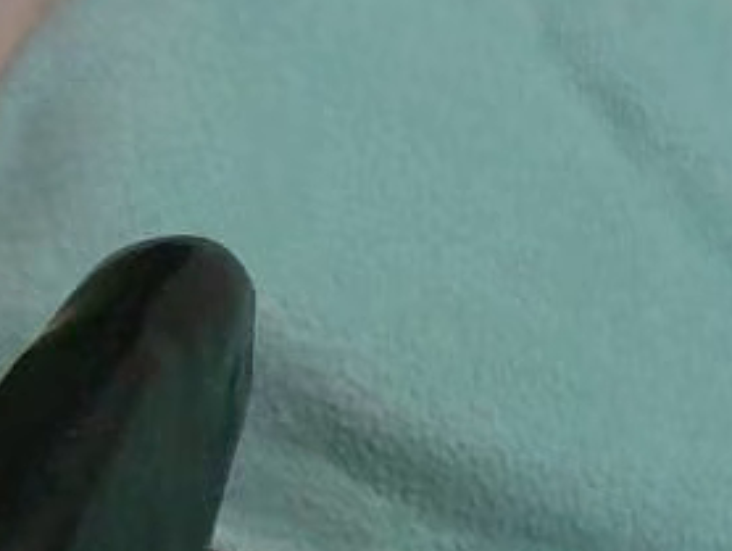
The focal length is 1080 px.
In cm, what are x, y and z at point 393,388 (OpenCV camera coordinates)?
(0.6, 2.3, 22.0)

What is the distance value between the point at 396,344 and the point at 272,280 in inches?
1.11

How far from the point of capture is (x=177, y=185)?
0.748 ft

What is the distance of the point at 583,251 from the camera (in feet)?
0.833

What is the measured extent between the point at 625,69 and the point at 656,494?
127mm

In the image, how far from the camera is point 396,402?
0.720 feet

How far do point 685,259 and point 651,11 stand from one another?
0.094m

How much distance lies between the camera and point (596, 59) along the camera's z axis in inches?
11.61

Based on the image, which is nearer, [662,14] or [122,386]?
[122,386]

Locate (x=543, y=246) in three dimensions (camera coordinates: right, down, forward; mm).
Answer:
(42, -7, 251)

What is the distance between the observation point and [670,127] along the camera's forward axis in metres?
0.290

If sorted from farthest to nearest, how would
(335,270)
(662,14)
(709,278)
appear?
(662,14)
(709,278)
(335,270)

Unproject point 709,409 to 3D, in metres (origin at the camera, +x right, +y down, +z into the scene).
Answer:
(0.079, 0.031, 0.241)

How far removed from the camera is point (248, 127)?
0.786 ft

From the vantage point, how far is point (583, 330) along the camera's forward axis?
241mm

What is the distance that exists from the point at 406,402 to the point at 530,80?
103 millimetres

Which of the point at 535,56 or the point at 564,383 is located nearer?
the point at 564,383

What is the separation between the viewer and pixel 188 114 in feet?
0.779

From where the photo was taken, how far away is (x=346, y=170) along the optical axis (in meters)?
0.242

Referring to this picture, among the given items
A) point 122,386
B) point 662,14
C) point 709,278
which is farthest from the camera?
point 662,14

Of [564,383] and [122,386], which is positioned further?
[564,383]

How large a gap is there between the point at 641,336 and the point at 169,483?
0.597 feet

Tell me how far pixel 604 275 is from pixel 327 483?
3.26 inches
